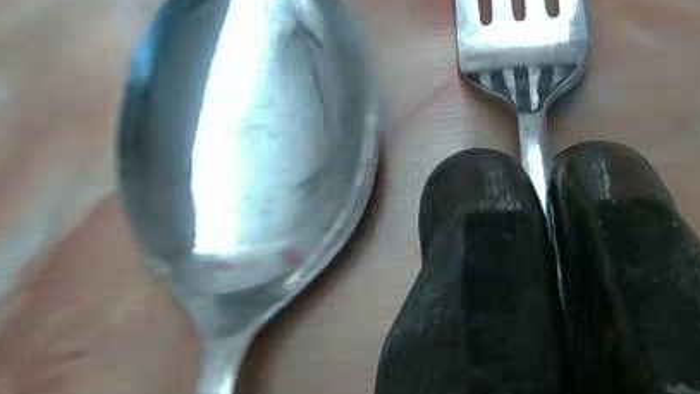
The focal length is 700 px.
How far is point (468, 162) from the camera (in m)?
0.10
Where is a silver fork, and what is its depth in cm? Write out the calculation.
Position in the image: (523, 61)
Edges: (456, 25), (584, 18)
Size in the image = √((584 - 456)² + (25 - 18)²) = 128 px
Actual size ≈ 2.4 cm
Distance from the camera = focal length × actual size / size in the image = 700 × 2.4 / 128 = 13.1 cm
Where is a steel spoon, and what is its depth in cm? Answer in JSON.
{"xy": [248, 143], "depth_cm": 10.3}
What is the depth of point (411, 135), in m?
0.12
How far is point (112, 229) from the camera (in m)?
0.11
